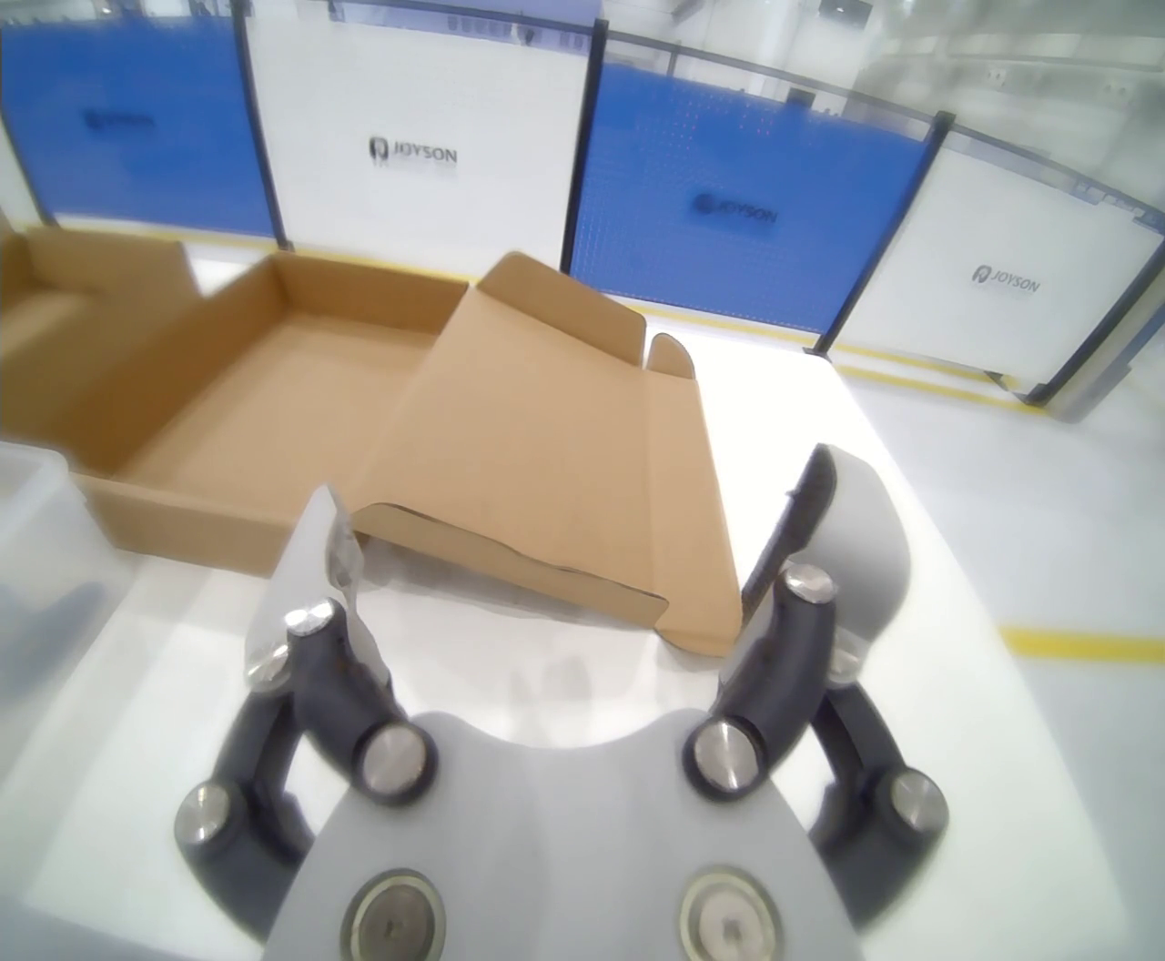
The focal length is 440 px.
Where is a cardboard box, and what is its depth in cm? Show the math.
Pixel: (495, 429)
Endpoints: (117, 366), (713, 471)
Apparent size = √((713 - 117)² + (471 - 366)²) = 605 px
Real size ≈ 48.5 cm
Depth = focal length × real size / apparent size = 440 × 48.5 / 605 = 35.3 cm
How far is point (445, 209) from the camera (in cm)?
208.1
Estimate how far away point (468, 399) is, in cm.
34.0
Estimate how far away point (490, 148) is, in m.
1.892
